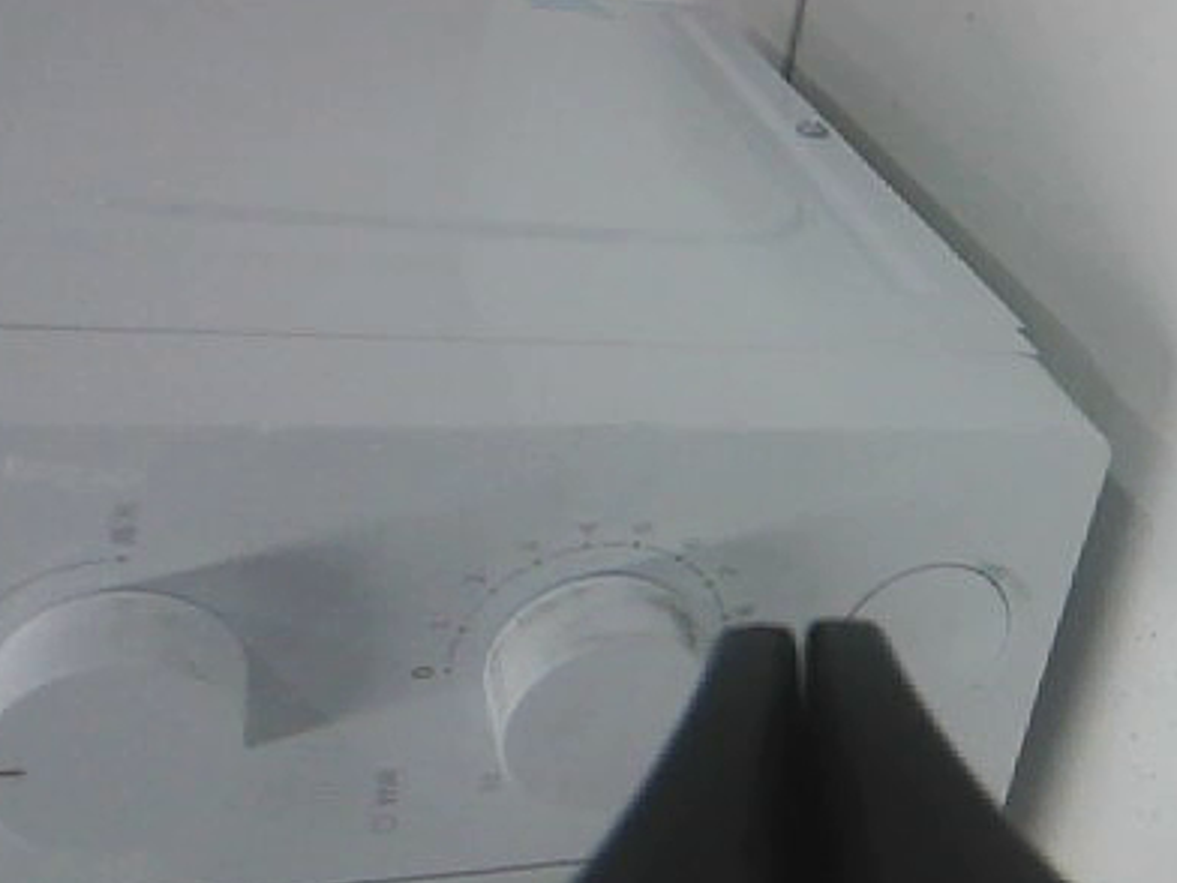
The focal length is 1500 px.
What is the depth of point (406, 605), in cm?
24.1
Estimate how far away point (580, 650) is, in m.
0.236
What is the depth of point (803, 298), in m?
0.302
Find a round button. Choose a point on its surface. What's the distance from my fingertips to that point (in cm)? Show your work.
Where the fingertips would meet: pixel (775, 732), depth ≈ 12.0 cm
Round button: pixel (106, 749), depth ≈ 21.7 cm
Ahead = object depth − fingertip depth = 21.7 − 12.0 = 9.7 cm
Right of the fingertips ≈ -9.6 cm
Down from the fingertips ≈ 2.7 cm
Straight-line distance = √(ahead² + right² + down²) = √(9.7² + (-9.6)² + 2.7²) = 13.9 cm
